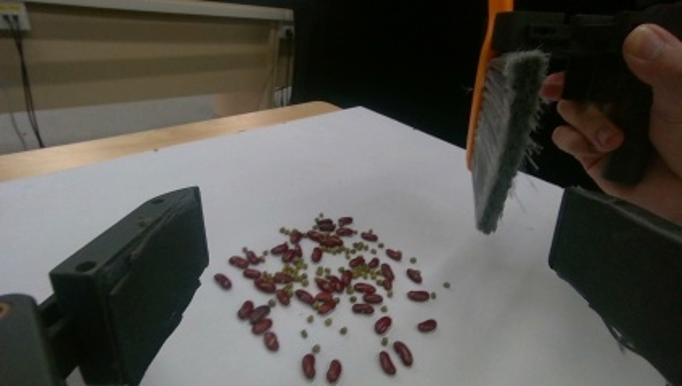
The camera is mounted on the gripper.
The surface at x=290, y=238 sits 30.9cm from the camera.
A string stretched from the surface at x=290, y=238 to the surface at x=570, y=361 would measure 23.0cm.
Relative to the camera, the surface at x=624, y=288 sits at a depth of 7.3cm.
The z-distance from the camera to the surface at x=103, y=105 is 133.5cm.
